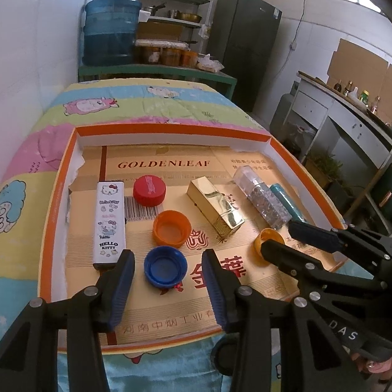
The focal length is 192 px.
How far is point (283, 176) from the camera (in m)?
0.250
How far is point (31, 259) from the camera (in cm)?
12.3
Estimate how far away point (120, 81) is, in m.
0.501
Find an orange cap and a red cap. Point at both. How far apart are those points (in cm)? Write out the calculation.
Orange cap: pixel (171, 228), depth ≈ 15.6 cm
Red cap: pixel (149, 189), depth ≈ 16.8 cm
Difference across the image ≈ 3.8 cm
Depth difference = 16.8 - 15.6 = 1.2 cm
Distance = sqrt(difference across the image^2 + depth difference^2) = sqrt(3.8^2 + 1.2^2) = 4.0 cm
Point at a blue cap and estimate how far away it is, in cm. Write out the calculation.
Location: (165, 266)
Edge pixels: (143, 267), (187, 267)
Span in pixels = 187 - 143 = 44 px
True span ≈ 3.0 cm
Depth = focal length * true span / span in pixels = 192 * 3.0 / 44 = 13.1 cm
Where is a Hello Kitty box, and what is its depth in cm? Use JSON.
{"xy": [109, 221], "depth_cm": 14.3}
